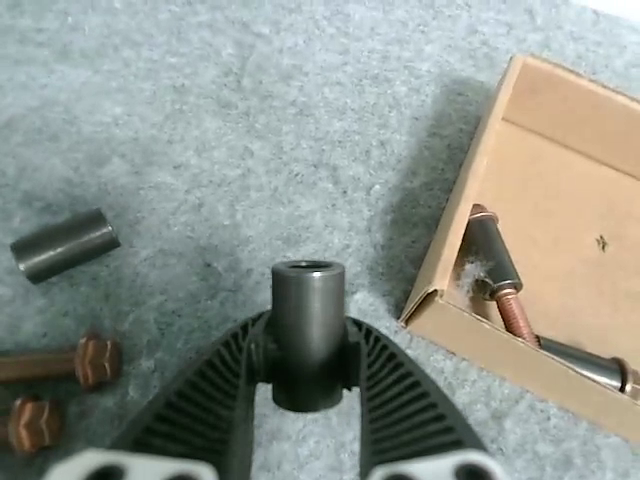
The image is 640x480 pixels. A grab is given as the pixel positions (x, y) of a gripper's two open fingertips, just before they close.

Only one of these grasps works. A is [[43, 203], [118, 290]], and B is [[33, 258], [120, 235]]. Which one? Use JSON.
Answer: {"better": "A", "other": "finger_hits_object"}

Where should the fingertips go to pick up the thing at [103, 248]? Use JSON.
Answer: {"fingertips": [[50, 213], [89, 289]]}

